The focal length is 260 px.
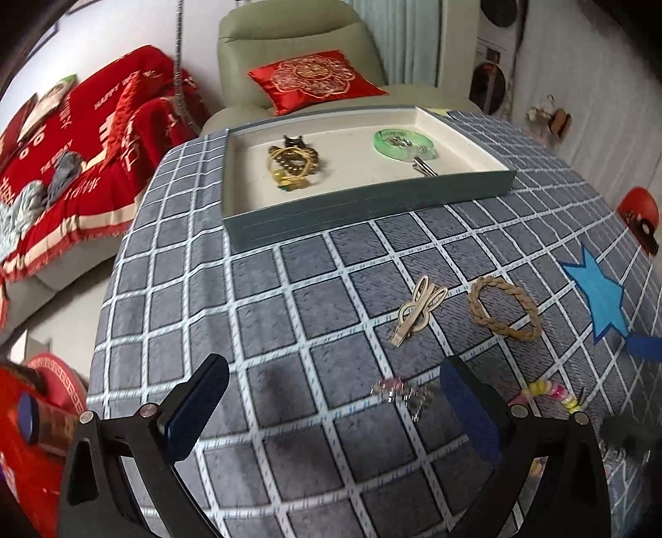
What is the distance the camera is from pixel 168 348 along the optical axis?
142mm

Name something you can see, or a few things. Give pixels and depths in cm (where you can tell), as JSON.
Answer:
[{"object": "teal tray", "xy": [364, 205], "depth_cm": 18.6}, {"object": "red-covered sofa", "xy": [83, 145]}, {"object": "green bangle", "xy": [404, 143]}, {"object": "small sparkly pink trinket", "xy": [399, 391], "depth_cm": 12.3}, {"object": "beige hair clip", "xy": [418, 311], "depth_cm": 15.0}, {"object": "gold bead bracelet", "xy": [292, 164]}]

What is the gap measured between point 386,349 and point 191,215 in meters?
0.216

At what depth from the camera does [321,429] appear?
114 millimetres

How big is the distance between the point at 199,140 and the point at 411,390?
1.524 ft

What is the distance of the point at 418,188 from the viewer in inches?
7.35

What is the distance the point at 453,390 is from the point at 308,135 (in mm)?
341

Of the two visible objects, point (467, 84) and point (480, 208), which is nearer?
point (480, 208)

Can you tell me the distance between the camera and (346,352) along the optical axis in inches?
5.46

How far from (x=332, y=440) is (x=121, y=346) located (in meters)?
0.165

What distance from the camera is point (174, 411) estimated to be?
64 millimetres

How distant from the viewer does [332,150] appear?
0.272m

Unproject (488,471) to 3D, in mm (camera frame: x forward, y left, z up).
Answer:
(91, -83, -102)

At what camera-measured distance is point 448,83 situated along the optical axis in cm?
89.9

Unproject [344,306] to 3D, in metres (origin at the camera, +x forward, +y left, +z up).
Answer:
(0.156, -0.006, -0.015)

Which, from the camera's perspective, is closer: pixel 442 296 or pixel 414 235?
pixel 442 296

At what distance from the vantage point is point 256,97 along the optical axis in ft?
2.659

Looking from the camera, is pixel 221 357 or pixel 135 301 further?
pixel 135 301
